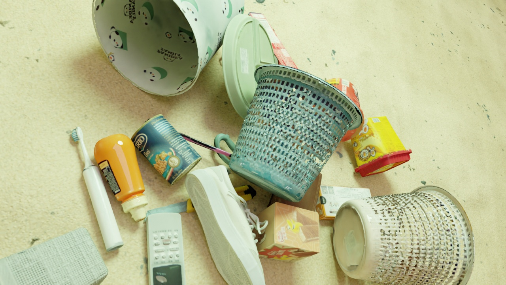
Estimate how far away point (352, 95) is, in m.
0.837
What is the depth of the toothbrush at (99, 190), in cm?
59.7
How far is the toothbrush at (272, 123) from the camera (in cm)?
84.4
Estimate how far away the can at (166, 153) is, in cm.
65.9
